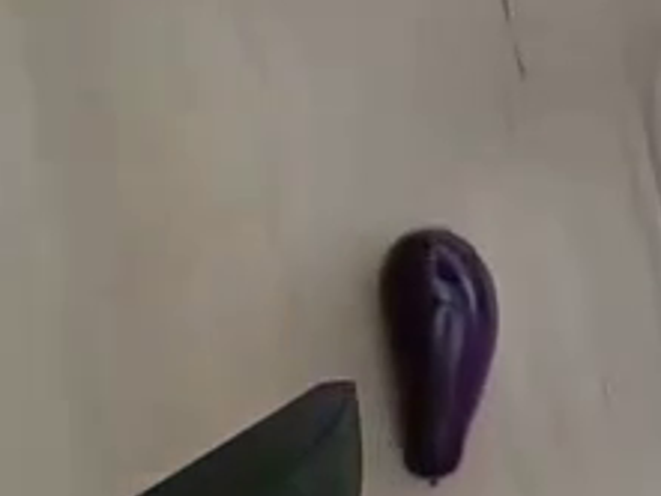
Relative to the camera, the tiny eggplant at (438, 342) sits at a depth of 21.7 centimetres.
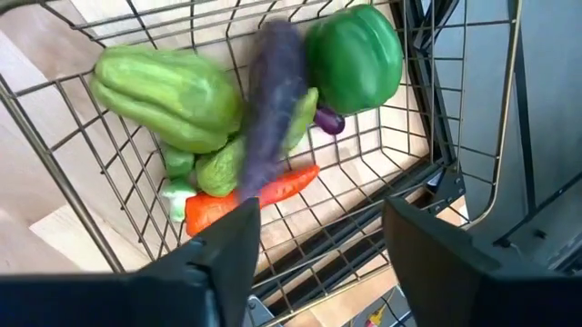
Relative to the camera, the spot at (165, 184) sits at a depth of 27.0 centimetres.
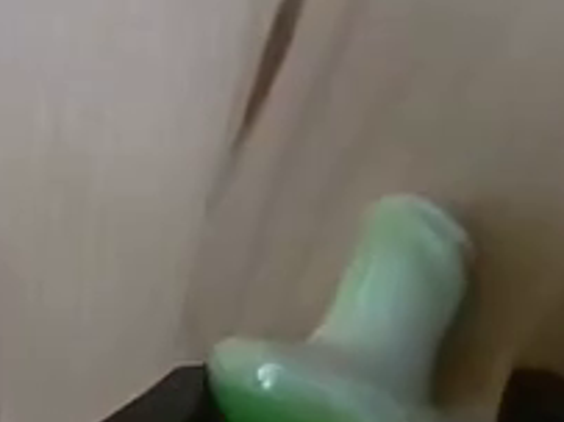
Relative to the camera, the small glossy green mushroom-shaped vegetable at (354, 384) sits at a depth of 8.6 centimetres.
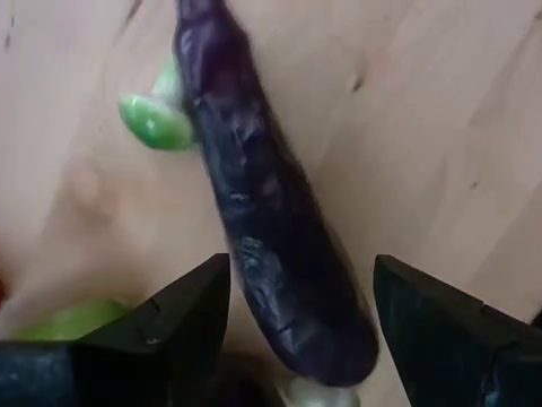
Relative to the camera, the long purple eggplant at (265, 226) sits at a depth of 12.3 centimetres.
